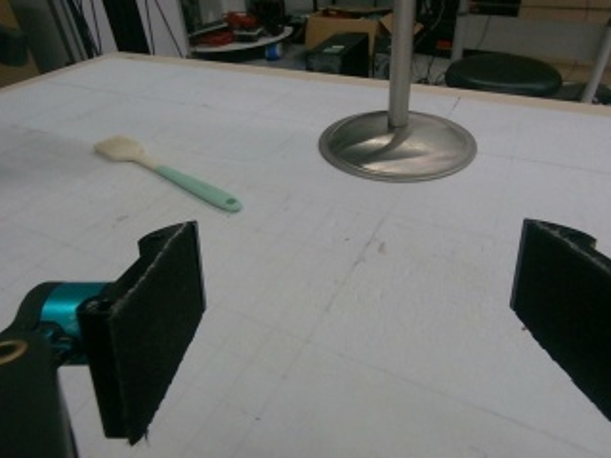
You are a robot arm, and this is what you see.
(1) What's the depth to the spatula located at (x=168, y=172)?
1. 19cm
2. 146cm
3. 37cm
4. 74cm
Solution: 3. 37cm
(2) From where this photo was taken, how far away is the metal stand located at (x=398, y=144)?
1. 38cm
2. 13cm
3. 22cm
4. 8cm
Solution: 1. 38cm
(3) How far away from the viewer does pixel (x=470, y=397) sit?
1. 33cm
2. 19cm
Solution: 2. 19cm
(4) What distance is there between the metal stand located at (x=398, y=144) and the spatula located at (x=168, y=172)?
1. 21cm
2. 11cm
Solution: 1. 21cm
(5) How far is pixel (x=489, y=207) located from pixel (x=470, y=397)?
1. 9cm
2. 5cm
3. 16cm
4. 3cm
Solution: 3. 16cm
(6) Looking at this photo, what's the depth of pixel (x=130, y=56)?
1. 50cm
2. 74cm
Solution: 2. 74cm
(7) Give me the range from the camera to pixel (x=489, y=207).
1. 31cm
2. 88cm
3. 150cm
4. 52cm
Solution: 1. 31cm
